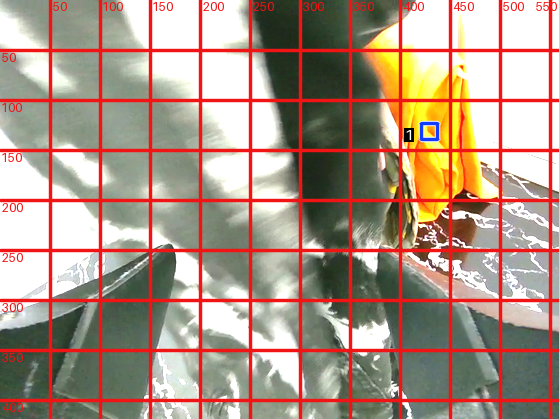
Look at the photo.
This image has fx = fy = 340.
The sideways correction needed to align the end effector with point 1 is 18.7 cm right.
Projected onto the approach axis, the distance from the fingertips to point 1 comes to 27.3 cm.
